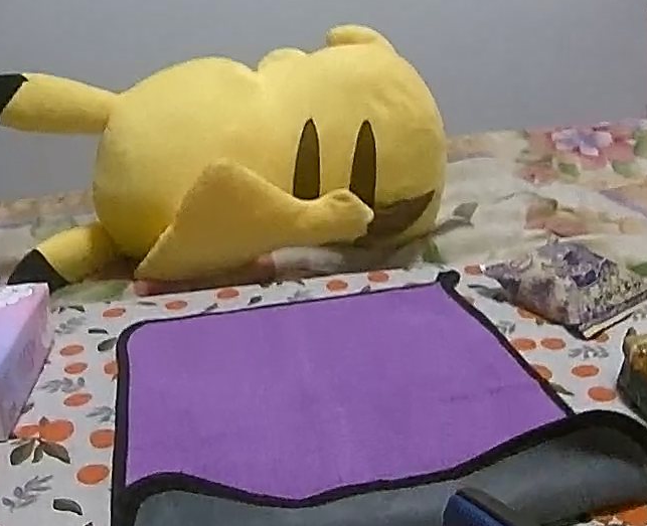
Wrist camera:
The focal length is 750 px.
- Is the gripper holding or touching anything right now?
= It doesn't look like it's holding anything, though a dark blue object at the bottom edge sits close to the cloth's folded grey part.
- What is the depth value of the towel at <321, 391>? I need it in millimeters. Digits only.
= 517
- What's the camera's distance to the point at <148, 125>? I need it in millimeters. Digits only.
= 745
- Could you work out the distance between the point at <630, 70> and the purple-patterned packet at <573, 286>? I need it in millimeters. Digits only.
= 1638
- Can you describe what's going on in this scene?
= A big yellow plush toy lies on its side on floral fabric in front of a plain grey wall. In front of it, a purple cloth with a black border and a grey underside is spread on a white surface printed with orange dots and leaves. A patterned packet sits to the right, and part of a pink and lilac box shows at the left edge.
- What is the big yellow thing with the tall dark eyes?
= A plush toy
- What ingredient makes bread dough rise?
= Yeast
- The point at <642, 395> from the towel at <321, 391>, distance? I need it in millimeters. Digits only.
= 223
